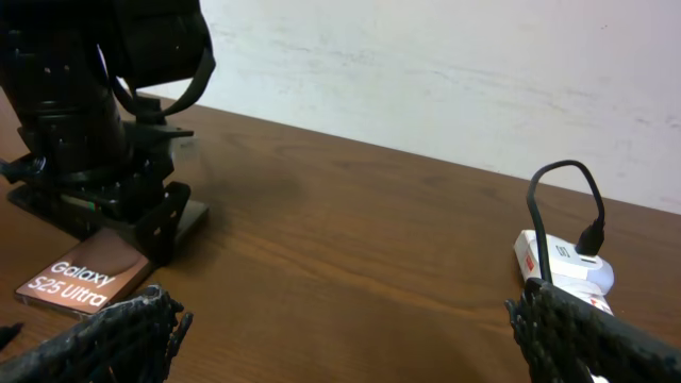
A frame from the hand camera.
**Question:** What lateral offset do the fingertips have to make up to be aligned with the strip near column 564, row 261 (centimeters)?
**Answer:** 19.9 centimeters right

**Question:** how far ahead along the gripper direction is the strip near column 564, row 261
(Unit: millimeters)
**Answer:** 178 millimeters

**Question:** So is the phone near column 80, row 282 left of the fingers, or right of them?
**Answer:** Left

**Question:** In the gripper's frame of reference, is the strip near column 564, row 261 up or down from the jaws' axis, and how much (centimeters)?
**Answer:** 11.2 centimeters down

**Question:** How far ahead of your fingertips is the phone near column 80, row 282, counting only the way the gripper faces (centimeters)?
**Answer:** 14.3 centimeters

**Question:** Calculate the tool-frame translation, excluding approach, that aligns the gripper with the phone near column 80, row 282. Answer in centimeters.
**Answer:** 20.5 centimeters left; 10.9 centimeters down

